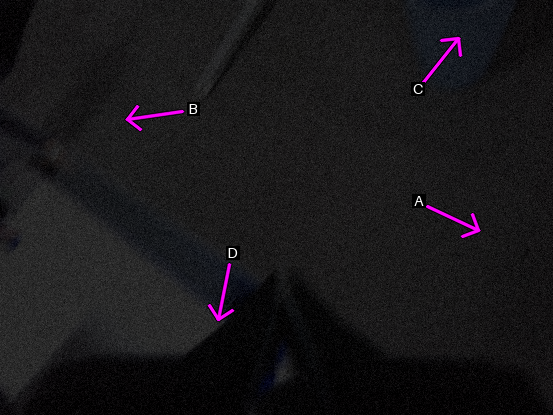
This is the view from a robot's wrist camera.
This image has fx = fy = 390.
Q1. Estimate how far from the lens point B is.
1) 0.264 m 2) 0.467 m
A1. 2) 0.467 m

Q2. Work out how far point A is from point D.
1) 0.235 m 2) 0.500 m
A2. 1) 0.235 m

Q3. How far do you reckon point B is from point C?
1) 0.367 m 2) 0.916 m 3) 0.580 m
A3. 1) 0.367 m

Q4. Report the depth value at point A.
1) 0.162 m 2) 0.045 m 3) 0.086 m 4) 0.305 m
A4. 4) 0.305 m

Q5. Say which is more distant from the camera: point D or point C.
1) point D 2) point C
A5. 1) point D

